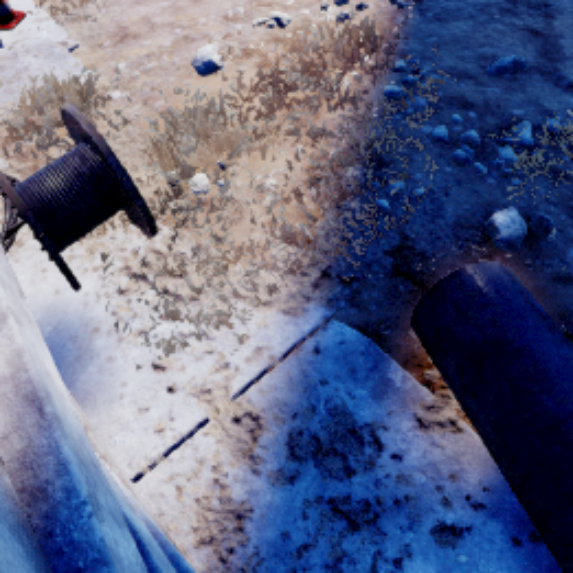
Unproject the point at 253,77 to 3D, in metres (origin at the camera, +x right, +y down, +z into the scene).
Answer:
(-0.23, -1.43, 4.62)

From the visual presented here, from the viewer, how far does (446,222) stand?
3.63 meters

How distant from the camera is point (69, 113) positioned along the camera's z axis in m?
3.49

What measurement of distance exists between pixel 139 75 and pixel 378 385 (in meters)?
3.00

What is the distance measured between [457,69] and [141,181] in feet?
6.91

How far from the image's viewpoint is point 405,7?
15.9ft

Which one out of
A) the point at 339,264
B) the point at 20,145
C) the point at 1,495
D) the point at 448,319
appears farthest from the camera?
the point at 20,145

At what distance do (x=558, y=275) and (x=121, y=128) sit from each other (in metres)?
2.85

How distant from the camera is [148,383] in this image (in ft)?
11.5

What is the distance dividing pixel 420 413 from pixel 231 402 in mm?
851

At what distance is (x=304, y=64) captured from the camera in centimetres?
446

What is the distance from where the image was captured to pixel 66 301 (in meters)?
3.89

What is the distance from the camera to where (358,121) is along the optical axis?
164 inches

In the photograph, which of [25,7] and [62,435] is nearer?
[62,435]

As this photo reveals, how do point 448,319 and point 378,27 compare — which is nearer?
point 448,319

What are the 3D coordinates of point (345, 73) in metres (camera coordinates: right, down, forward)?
(0.38, -1.41, 4.48)

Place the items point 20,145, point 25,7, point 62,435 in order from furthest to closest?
1. point 25,7
2. point 20,145
3. point 62,435

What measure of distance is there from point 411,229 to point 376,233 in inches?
7.1

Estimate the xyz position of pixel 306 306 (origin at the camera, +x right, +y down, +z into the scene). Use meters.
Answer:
(0.08, 0.07, 3.57)

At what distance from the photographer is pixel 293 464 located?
314cm

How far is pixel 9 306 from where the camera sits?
77.9 inches

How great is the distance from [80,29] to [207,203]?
2.70 m
